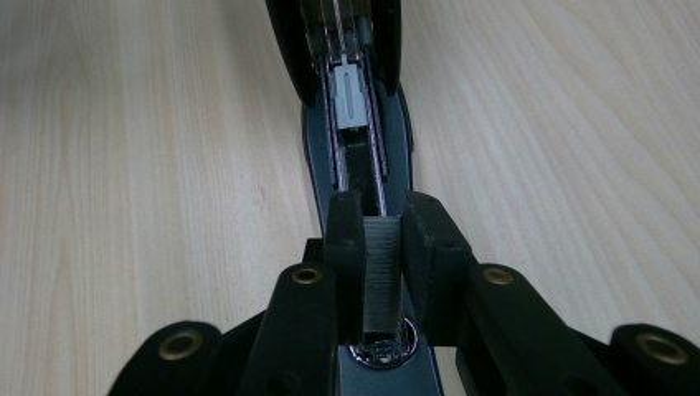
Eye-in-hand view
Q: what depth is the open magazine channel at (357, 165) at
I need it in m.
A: 0.147 m.
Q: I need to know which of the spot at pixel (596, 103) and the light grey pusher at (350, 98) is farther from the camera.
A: The spot at pixel (596, 103).
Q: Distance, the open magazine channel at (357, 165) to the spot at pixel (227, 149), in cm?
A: 8.5 cm.
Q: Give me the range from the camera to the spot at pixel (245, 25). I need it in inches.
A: 8.4 in.
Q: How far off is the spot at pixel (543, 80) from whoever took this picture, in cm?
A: 18.5 cm.
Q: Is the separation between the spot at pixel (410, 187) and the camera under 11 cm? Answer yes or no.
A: No.
